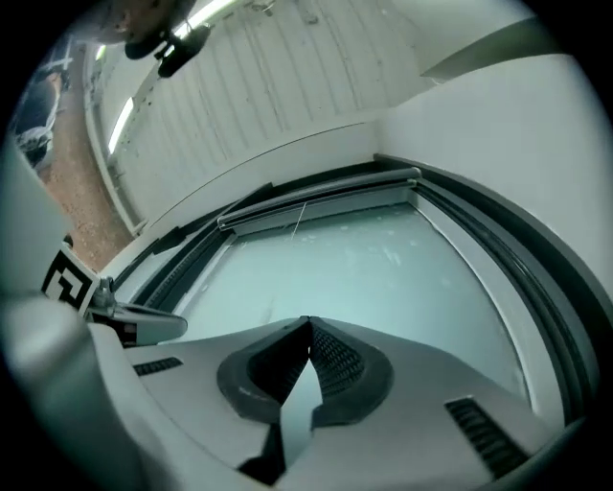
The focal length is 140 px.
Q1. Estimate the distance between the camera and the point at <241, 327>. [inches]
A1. 9.7 inches

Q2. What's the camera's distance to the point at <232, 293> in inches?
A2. 13.2 inches

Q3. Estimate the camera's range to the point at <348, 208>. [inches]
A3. 18.9 inches

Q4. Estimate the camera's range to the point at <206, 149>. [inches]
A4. 51.9 inches

